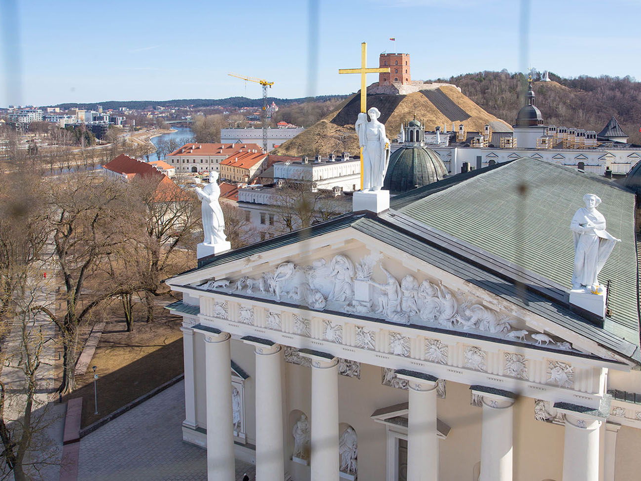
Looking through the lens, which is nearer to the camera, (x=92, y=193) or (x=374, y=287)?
(x=374, y=287)

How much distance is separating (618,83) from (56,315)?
186 feet

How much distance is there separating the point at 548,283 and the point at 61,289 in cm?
4657

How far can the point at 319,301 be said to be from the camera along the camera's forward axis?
15.9 m

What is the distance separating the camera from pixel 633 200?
3231cm

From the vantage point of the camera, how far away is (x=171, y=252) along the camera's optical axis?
46.6m

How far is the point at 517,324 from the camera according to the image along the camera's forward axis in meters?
13.4

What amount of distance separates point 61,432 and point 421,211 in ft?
69.6

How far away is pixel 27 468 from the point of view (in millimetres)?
25358

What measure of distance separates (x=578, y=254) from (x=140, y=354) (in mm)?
31352

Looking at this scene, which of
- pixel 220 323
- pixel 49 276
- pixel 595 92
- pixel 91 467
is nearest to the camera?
pixel 220 323

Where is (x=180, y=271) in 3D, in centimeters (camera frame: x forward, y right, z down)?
(4378, -1054, 231)

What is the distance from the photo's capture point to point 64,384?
32.5 m

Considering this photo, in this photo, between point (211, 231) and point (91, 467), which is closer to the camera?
point (211, 231)

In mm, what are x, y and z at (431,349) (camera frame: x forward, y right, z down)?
(14761, 2865, 2793)

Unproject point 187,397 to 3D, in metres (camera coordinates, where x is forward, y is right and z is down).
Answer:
(26.13, -6.01, 7.07)

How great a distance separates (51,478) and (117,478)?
3011 mm

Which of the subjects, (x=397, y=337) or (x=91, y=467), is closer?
(x=397, y=337)

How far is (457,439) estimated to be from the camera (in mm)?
18287

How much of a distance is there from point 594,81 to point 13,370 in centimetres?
7155

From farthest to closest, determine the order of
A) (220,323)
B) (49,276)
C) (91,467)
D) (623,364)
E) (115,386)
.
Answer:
1. (49,276)
2. (115,386)
3. (91,467)
4. (220,323)
5. (623,364)

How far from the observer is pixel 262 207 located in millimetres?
72393

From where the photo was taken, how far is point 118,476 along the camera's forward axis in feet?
77.1
